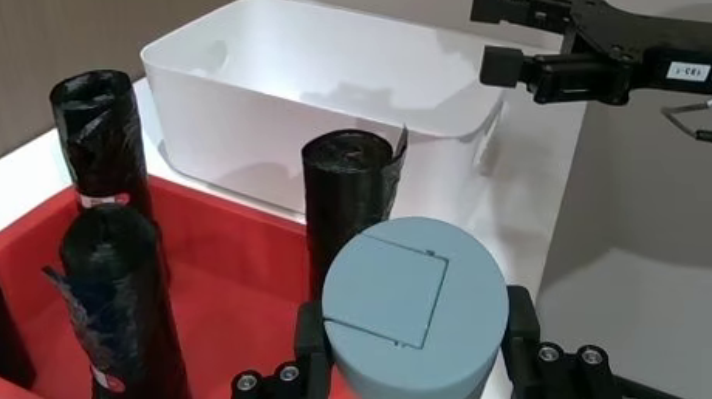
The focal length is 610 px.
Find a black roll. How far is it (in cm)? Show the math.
Location: (113, 288)
Endpoints: (84, 348), (175, 328)
Size in the image = sqrt((175 - 84)**2 + (348 - 328)**2) = 93 px
Actual size ~ 3.9 cm
Depth = focal length * actual size / size in the image = 610 * 3.9 / 93 = 25.6 cm
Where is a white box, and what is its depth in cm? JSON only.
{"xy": [260, 76], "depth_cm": 68.9}
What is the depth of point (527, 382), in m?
0.156
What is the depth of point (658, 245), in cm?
99.5
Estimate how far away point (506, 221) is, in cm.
52.8
